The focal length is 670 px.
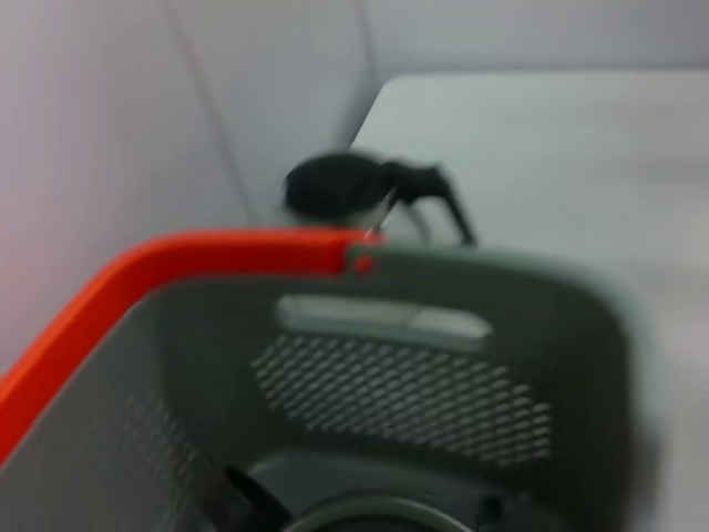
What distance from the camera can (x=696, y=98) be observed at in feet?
2.171

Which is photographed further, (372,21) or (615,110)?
(372,21)

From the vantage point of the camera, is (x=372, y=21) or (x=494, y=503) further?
(x=372, y=21)

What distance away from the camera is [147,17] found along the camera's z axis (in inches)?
15.64

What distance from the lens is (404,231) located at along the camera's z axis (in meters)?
0.574

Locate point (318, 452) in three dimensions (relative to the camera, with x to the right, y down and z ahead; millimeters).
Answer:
(-19, 121, 446)

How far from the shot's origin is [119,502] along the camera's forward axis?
34.8 cm

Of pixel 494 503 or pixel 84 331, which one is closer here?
pixel 84 331

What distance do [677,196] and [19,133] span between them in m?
0.494

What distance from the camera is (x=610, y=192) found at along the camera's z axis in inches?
23.12

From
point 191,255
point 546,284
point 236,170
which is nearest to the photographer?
point 546,284

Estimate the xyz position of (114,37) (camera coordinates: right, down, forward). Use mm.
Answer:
(-128, -129, 376)

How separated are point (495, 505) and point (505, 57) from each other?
537mm

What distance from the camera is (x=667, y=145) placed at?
0.618 m

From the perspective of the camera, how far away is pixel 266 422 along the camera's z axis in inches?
17.09

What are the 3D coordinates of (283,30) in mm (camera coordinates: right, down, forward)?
(-52, -192, 545)

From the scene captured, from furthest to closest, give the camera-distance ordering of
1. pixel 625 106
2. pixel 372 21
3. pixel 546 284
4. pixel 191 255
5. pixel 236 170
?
1. pixel 372 21
2. pixel 625 106
3. pixel 236 170
4. pixel 191 255
5. pixel 546 284

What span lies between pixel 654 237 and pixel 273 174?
12.09 inches

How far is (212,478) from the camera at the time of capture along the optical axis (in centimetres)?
41.9

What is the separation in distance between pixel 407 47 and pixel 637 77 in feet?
0.832

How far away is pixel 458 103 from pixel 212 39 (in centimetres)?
35.6

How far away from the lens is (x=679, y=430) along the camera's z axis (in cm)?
41.9

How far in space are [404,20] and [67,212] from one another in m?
0.526
